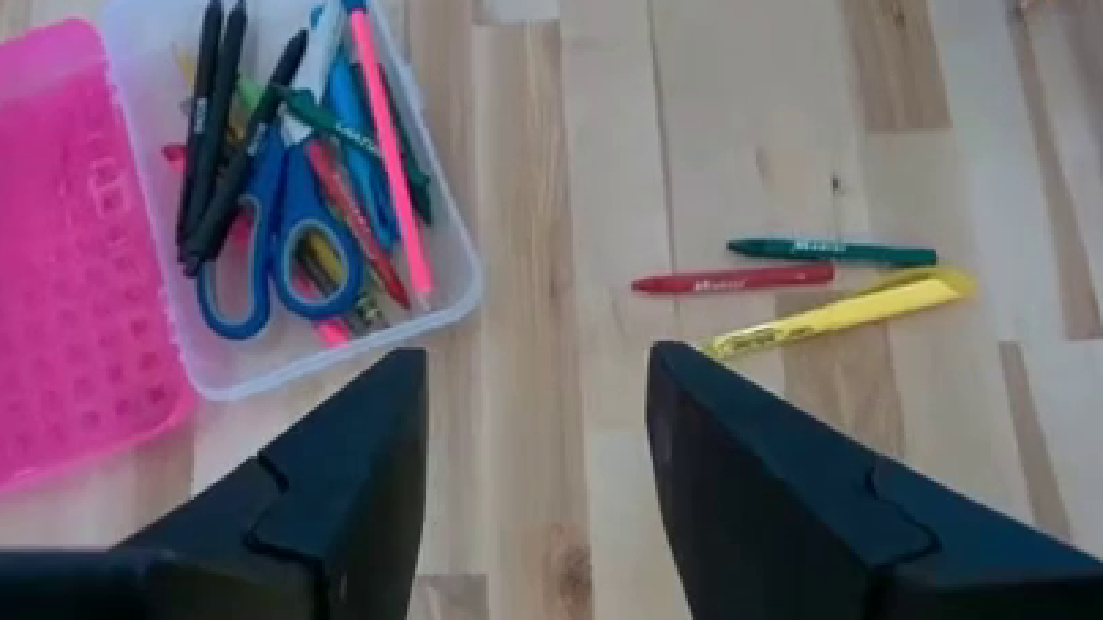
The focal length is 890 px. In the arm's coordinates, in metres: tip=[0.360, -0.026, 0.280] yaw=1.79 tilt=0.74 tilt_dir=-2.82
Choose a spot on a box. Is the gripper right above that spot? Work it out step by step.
Box: at (238, 170)
Spot straight below the gripper: (557, 536)
Error right in the picture: about -0.138 m
Error up in the picture: about 0.159 m
Picture right, in the arm's axes = (cos(yaw), sin(yaw)) = (cos(1.79), sin(1.79)) = (-0.217, 0.976)
Picture up, in the arm's axes = (-sin(yaw), cos(yaw)) = (-0.976, -0.217)
Move = error right * picture right + error up * picture up = -0.138 * (-0.217, 0.976) + 0.159 * (-0.976, -0.217) = (-0.125, -0.169) m
New position = tip + move = (0.360, -0.026) + (-0.125, -0.169) = (0.235, -0.195) m
Distance to move = sqrt((-0.125)^2 + (-0.169)^2) = 0.210 m
Lined up (within 0.02 m)? 0.210 >= 0.02, so no
